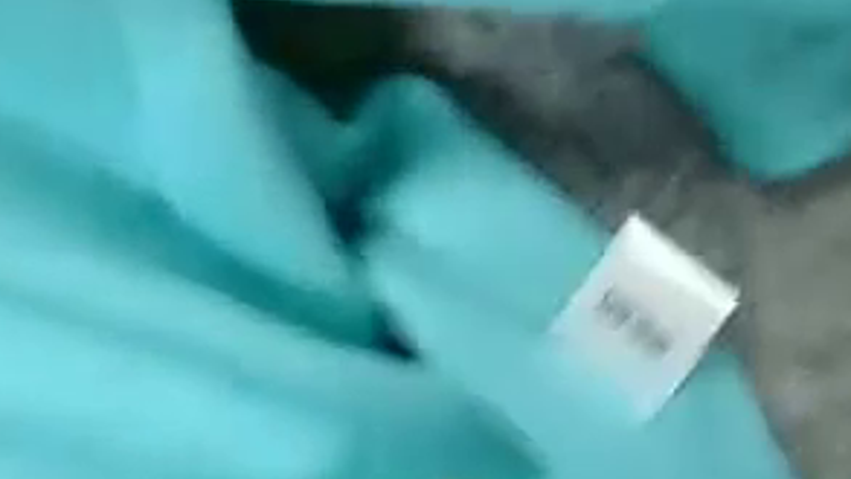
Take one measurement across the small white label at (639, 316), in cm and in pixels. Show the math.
Real size ≈ 1.7 cm
Edge pixels: (587, 277), (701, 362)
Apparent size = √((701 - 587)² + (362 - 277)²) = 142 px
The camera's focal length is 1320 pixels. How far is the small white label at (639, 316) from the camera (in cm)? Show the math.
Depth = focal length × real size / apparent size = 1320 × 1.7 / 142 = 15.8 cm
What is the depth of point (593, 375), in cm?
15.5
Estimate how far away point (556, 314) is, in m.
0.15
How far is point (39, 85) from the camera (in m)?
0.14
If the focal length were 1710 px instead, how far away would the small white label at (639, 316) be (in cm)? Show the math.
Depth = focal length × real size / apparent size = 1710 × 1.7 / 142 = 20.5 cm
